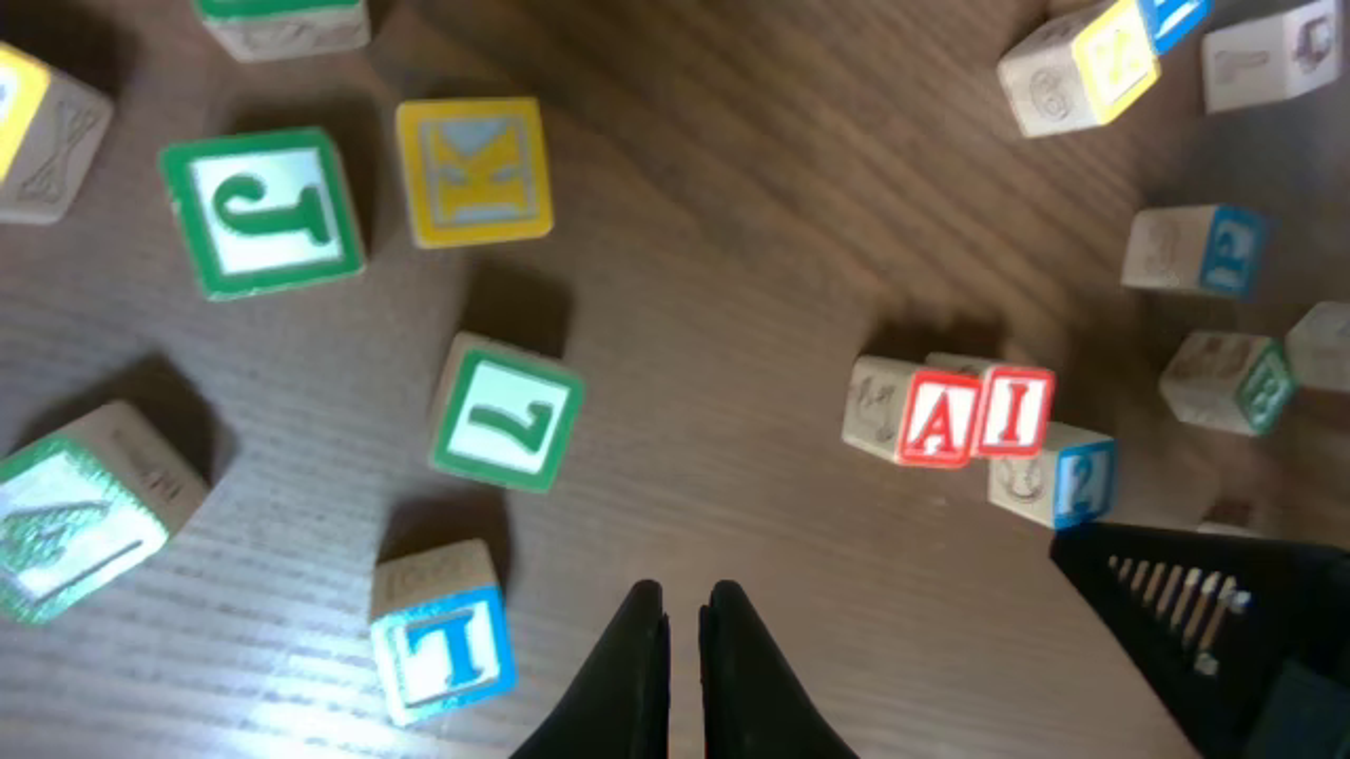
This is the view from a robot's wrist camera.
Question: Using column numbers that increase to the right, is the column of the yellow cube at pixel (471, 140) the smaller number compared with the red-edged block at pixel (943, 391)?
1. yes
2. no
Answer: 1. yes

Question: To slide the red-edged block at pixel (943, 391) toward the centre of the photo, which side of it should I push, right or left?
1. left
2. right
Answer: 2. right

